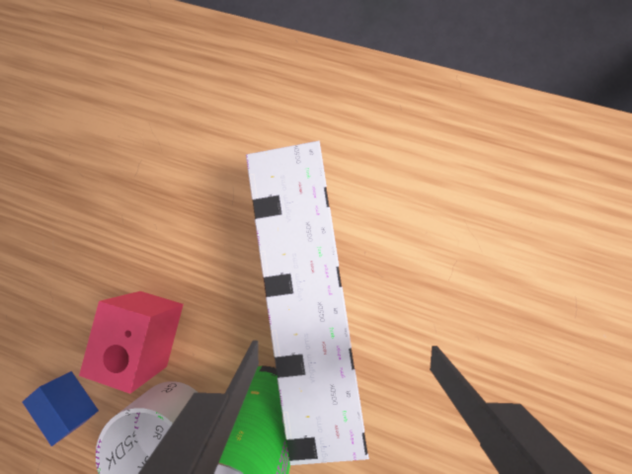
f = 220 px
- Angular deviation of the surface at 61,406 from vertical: 0°
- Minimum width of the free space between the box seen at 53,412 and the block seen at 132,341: 6.1cm
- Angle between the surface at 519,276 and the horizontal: 0°
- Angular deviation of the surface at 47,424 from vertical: 90°
